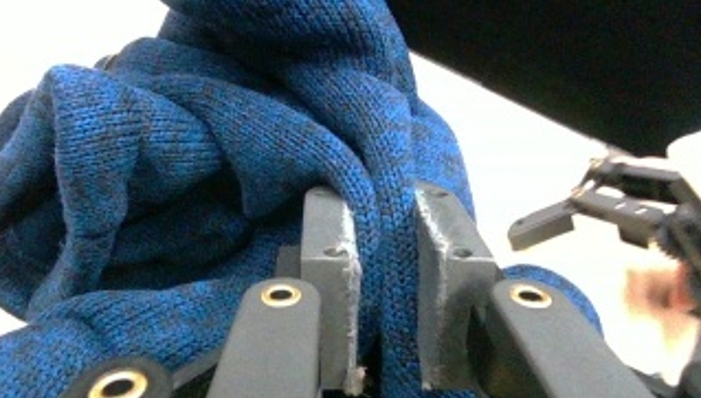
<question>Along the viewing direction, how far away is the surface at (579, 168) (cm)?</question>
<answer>38.3</answer>
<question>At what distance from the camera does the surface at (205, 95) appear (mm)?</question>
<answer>106</answer>
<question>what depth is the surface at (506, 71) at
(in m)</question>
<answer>1.202</answer>
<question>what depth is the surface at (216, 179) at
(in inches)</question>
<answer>4.8</answer>
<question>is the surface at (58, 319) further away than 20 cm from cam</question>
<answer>nope</answer>
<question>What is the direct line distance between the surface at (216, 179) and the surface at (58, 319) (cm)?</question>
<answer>4.8</answer>
